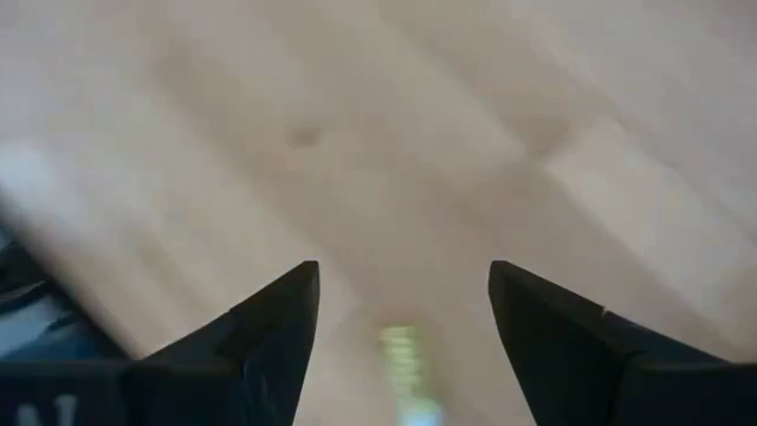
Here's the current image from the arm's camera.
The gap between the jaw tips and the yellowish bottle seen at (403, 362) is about 6.9 inches.
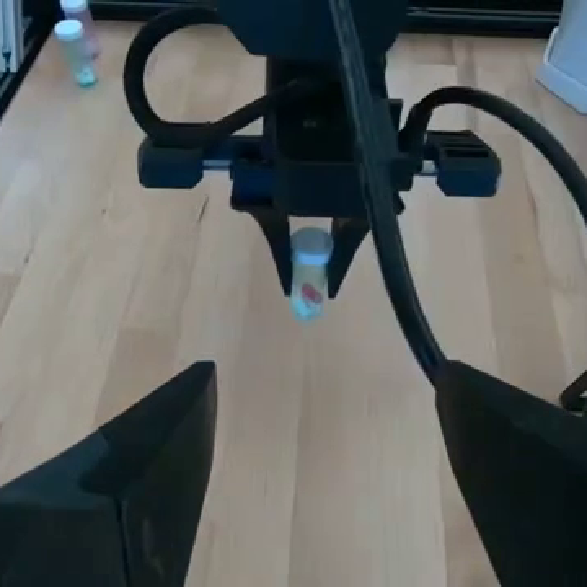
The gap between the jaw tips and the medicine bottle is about 8.2 inches.
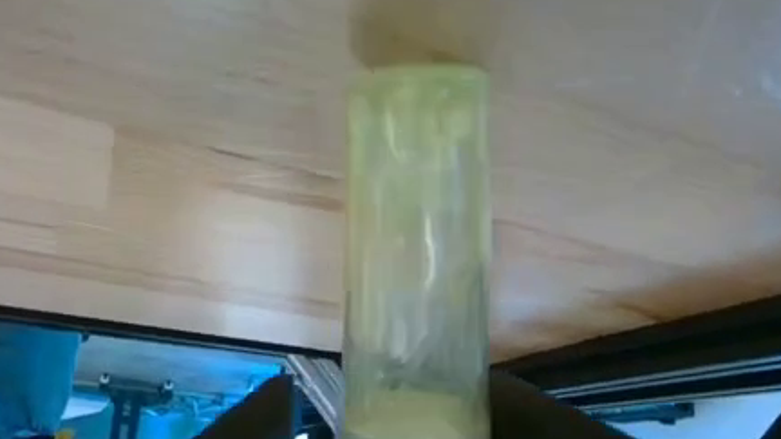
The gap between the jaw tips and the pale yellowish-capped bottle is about 1.1 inches.
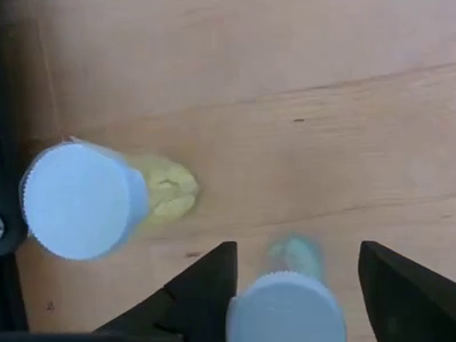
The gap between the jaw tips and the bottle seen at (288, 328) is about 1.3 inches.
